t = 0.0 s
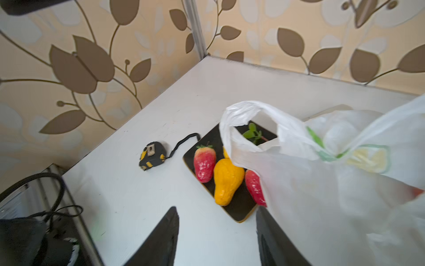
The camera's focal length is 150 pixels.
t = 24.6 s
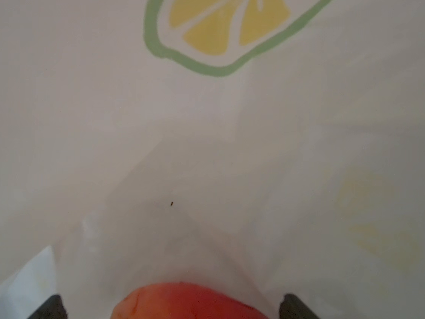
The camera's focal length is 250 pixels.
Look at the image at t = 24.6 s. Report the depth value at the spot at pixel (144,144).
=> Around 14.0 cm
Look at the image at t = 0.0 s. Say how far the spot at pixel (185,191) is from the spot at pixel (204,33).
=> Around 67.9 cm
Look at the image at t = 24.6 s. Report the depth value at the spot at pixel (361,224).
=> Around 12.3 cm
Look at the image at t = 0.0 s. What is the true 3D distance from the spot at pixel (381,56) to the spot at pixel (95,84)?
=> Around 85.8 cm
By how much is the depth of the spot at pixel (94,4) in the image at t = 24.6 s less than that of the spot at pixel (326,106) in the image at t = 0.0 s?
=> 25.4 cm
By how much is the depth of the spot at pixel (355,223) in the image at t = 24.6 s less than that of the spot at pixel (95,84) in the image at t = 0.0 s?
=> 36.8 cm
